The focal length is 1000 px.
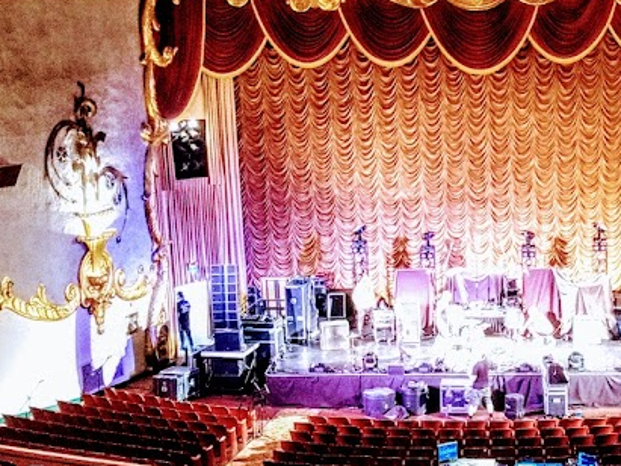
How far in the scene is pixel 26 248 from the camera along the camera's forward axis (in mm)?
16543

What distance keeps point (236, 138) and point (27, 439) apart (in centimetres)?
833

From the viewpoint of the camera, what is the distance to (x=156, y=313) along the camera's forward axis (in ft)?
62.8

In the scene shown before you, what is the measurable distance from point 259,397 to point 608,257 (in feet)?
24.7

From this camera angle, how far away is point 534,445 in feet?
42.0

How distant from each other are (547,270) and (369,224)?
3.77 metres

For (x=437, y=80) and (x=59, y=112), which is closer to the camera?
(x=59, y=112)

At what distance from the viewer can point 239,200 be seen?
823 inches

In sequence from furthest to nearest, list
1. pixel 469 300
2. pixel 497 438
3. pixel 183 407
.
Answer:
pixel 469 300
pixel 183 407
pixel 497 438

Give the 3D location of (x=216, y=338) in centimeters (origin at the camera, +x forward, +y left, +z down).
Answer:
(1881, 168, 194)

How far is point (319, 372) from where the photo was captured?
56.9 feet

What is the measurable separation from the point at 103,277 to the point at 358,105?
20.4 ft

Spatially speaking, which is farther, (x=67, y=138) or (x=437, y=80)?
(x=437, y=80)

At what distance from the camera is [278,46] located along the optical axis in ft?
58.3

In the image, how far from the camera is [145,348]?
19001mm

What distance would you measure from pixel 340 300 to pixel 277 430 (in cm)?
371

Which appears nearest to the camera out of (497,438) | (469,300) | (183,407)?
(497,438)

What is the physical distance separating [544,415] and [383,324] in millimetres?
4019

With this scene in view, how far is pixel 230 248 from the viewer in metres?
20.8

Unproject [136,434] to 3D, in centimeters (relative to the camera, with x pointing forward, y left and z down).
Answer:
(1418, 235, 278)

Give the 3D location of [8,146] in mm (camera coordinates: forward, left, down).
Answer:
(16140, 4540, -1313)

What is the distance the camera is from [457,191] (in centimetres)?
2037

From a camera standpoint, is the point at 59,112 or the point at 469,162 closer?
the point at 59,112
